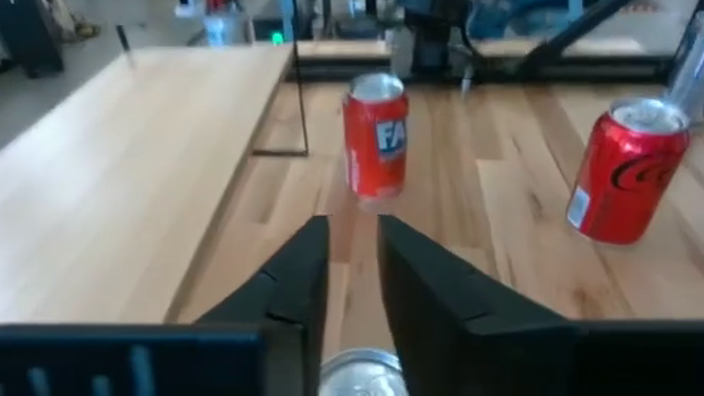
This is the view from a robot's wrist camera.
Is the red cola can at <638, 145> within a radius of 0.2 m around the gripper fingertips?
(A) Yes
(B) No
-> B
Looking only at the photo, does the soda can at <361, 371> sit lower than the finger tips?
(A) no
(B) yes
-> B
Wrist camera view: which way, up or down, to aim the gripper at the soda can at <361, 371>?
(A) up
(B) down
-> B
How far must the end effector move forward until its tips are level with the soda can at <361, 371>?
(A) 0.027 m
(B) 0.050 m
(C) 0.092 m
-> B
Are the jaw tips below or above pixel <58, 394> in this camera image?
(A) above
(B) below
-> A
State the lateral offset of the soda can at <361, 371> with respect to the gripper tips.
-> Right by 0.010 m
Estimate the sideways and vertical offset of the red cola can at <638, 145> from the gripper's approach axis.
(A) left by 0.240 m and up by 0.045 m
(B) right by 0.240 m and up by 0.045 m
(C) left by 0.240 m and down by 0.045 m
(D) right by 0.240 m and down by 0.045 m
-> D
